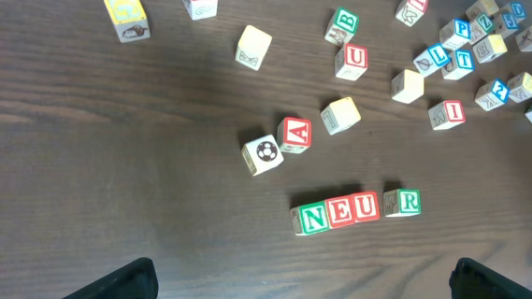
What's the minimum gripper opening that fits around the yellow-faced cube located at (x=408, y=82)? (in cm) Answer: roughly 4.0 cm
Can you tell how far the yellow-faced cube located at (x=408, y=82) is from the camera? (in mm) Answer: 384 mm.
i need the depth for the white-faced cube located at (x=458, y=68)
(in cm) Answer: Depth: 42.4 cm.
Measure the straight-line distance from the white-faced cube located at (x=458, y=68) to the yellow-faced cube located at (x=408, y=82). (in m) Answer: Somewhere around 0.100 m.
